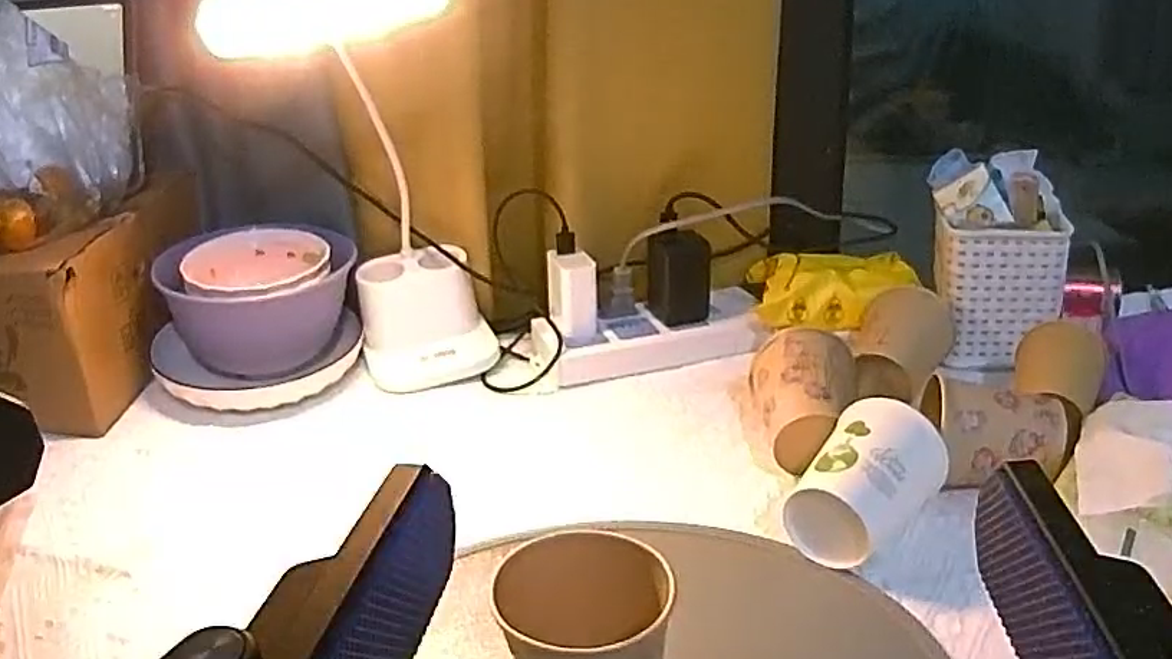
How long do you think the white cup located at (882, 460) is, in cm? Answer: About 9.9 cm, I think.
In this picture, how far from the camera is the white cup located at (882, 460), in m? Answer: Close to 0.451 m.
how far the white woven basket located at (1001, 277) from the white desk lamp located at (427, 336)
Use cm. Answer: Estimated: 44.3 cm.
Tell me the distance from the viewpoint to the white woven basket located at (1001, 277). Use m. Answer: 0.645 m or so.
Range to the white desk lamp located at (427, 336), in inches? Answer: That's 26.0 in.
